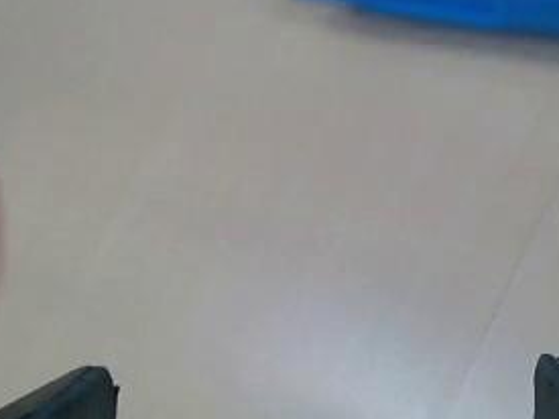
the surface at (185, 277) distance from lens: 15.0 inches
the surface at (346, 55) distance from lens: 15.7 inches
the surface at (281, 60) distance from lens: 16.3 inches
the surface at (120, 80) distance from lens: 17.8 inches
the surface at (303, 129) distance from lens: 15.4 inches
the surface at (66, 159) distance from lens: 17.5 inches
